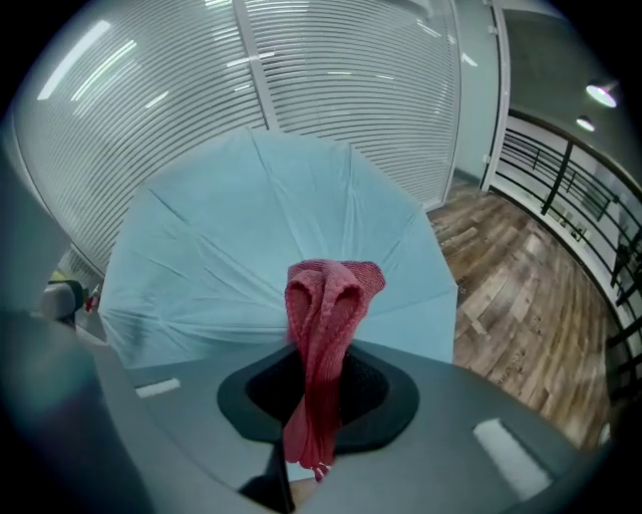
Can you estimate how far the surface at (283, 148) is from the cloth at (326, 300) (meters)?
~0.265 meters
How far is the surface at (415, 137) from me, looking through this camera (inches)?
~22.2 inches
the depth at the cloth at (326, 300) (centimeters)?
~7.5 centimeters
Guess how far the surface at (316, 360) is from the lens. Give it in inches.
~2.8 inches
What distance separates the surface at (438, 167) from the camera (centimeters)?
~73.1 centimeters
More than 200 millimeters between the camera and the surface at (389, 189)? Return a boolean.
True
